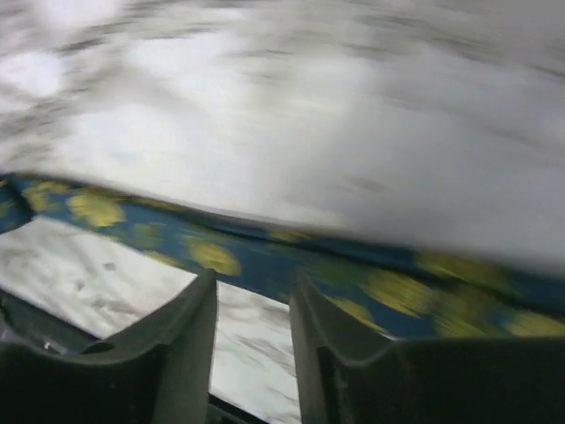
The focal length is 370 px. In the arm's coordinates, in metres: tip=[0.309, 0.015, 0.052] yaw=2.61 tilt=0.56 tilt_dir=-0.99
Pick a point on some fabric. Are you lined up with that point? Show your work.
Fabric: pixel (408, 293)
Spot straight below the gripper: (295, 225)
Gap right in the picture ≈ 0.057 m
Gap up in the picture ≈ -0.008 m
Picture right, in the arm's axes = (cos(yaw), sin(yaw)) = (cos(2.61), sin(2.61)) = (-0.862, 0.507)
Picture up, in the arm's axes = (-sin(yaw), cos(yaw)) = (-0.507, -0.862)
Move = gap right × picture right + gap up × picture up = 0.057 × (-0.862, 0.507) + (-0.008) × (-0.507, -0.862) = (-0.045, 0.036) m
Target = tip + move = (0.309, 0.015) + (-0.045, 0.036) = (0.264, 0.051) m
Length of the move = √((-0.045)² + 0.036²) = 0.058 m
Lined up (within 0.02 m)? 0.058 ≥ 0.02, so no
